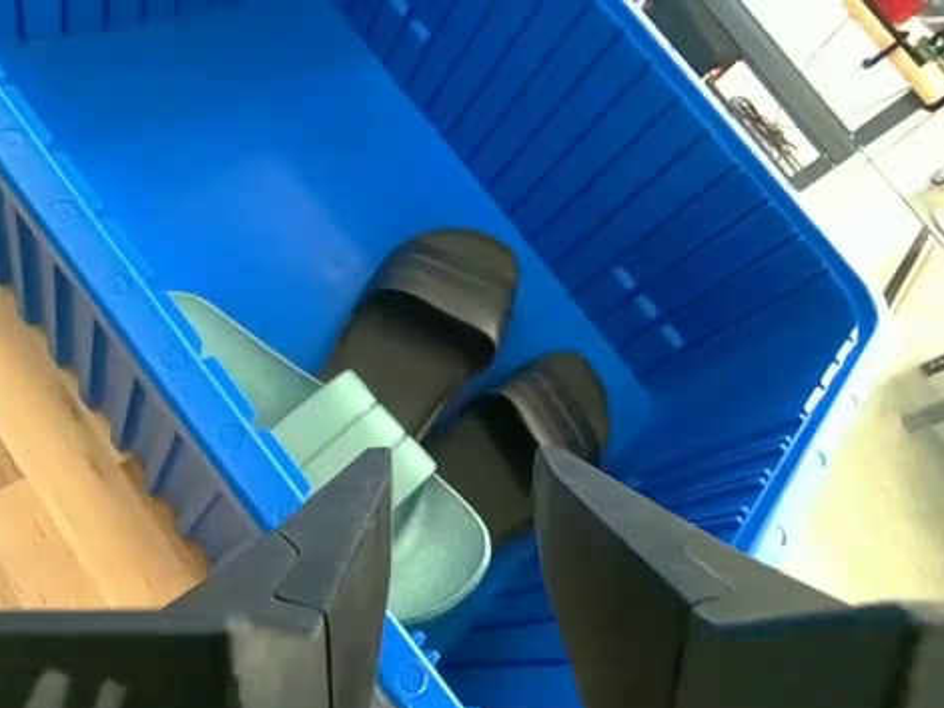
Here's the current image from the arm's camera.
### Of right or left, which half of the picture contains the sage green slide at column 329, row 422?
Left.

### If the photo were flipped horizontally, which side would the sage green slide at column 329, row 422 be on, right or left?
Right.

